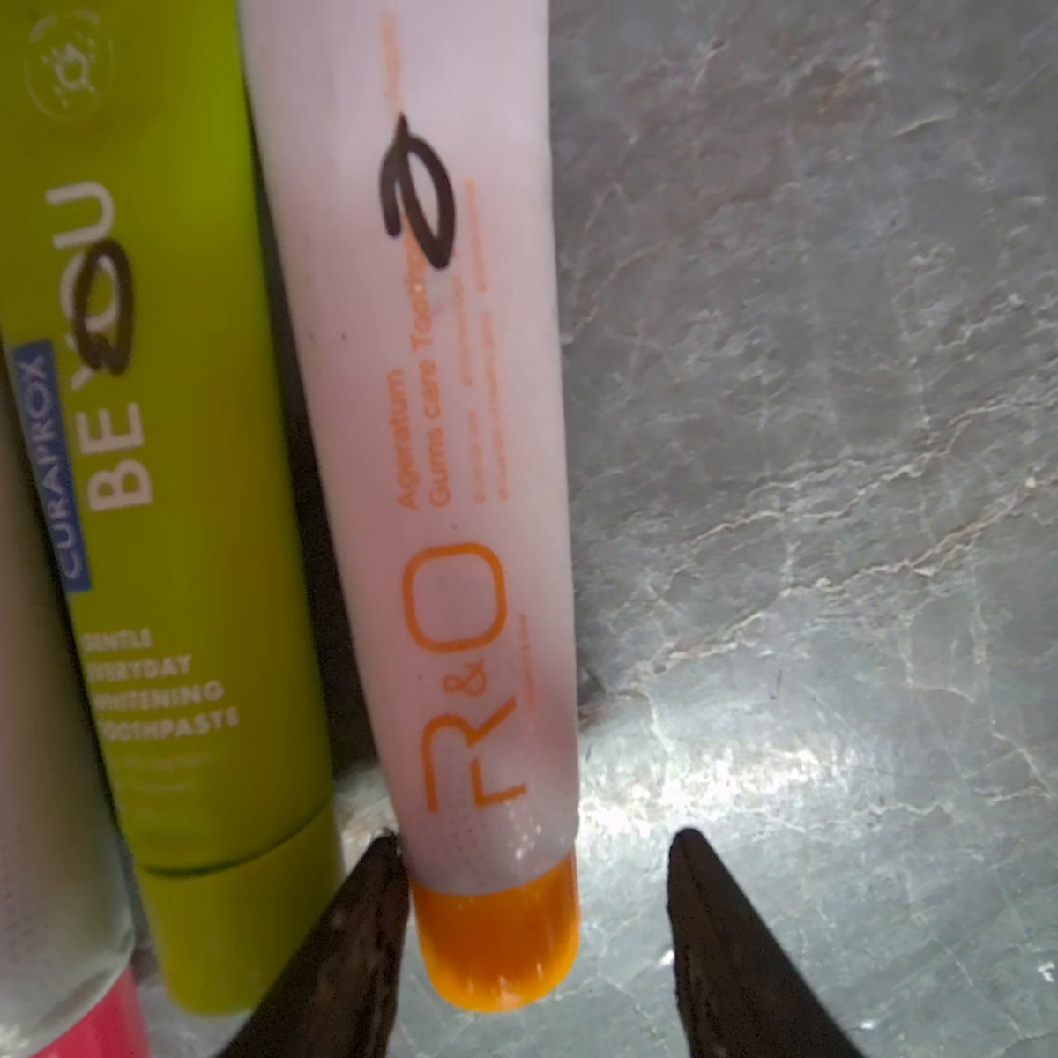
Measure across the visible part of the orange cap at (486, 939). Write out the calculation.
Real size ~ 2.5 cm
Endpoints: (422, 954), (580, 918)
Apparent size = sqrt((580 - 422)**2 + (954 - 918)**2) = 162 px
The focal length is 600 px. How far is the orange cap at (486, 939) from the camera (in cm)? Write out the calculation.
Distance = focal length * real size / apparent size = 600 * 2.5 / 162 = 9.3 cm
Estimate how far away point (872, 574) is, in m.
0.12
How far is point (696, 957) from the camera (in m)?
0.08
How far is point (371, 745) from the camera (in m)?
0.11
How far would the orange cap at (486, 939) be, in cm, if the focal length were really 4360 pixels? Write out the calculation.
Distance = focal length * real size / apparent size = 4360 * 2.5 / 162 = 67.3 cm
